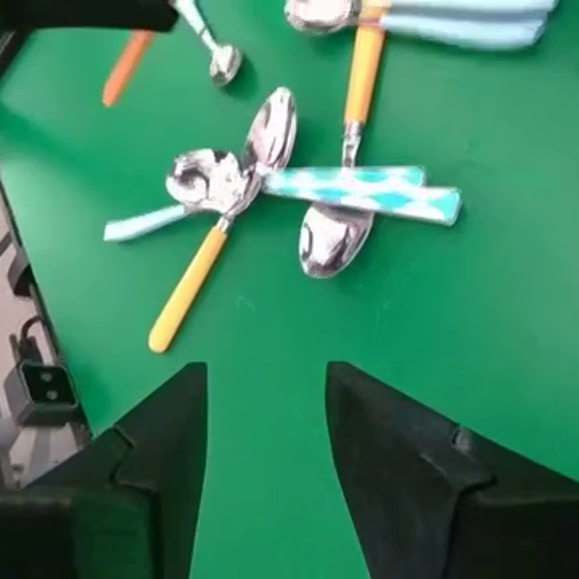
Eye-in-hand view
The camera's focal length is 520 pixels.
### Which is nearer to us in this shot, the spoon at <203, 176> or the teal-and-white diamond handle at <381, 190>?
The teal-and-white diamond handle

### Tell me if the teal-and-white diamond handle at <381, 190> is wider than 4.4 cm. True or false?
False

